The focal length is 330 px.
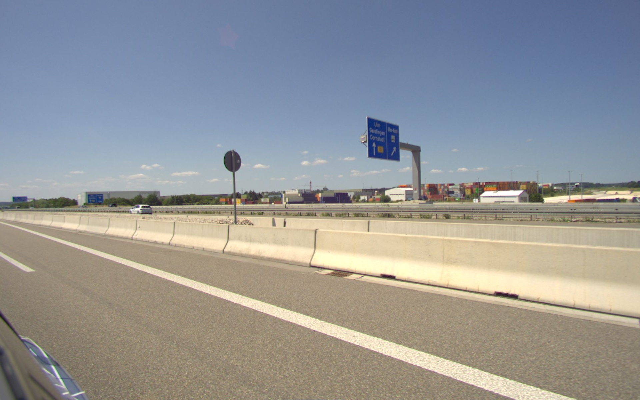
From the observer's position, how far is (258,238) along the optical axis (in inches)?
357

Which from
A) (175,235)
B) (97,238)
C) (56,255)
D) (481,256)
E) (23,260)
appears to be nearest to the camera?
(481,256)

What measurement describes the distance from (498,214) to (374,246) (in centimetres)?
1838

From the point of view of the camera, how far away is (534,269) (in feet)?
15.9

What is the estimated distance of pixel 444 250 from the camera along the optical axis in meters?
5.75

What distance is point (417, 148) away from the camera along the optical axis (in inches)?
1587

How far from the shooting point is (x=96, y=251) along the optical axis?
428 inches

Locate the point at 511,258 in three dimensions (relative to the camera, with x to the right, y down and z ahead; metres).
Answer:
(3.02, 0.88, 5.10)

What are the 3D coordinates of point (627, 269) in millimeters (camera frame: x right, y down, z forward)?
(3976, 875, 4225)

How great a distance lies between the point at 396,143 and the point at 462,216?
529 inches

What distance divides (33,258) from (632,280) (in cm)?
1361

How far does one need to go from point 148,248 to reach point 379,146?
2636 cm

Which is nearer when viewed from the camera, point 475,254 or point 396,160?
point 475,254

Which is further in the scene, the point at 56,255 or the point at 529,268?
the point at 56,255

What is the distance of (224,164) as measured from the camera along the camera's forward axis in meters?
11.6

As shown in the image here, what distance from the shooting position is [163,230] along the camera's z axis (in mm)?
12859

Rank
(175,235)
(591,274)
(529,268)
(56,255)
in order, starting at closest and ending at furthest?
(591,274) < (529,268) < (56,255) < (175,235)

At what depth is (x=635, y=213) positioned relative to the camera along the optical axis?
1742cm

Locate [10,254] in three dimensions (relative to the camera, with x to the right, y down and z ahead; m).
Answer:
(-9.83, 1.74, 10.72)

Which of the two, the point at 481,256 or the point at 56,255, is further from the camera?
the point at 56,255

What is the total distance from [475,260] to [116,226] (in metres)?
16.3

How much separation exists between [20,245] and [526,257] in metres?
16.8

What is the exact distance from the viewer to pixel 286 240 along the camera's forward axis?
328 inches
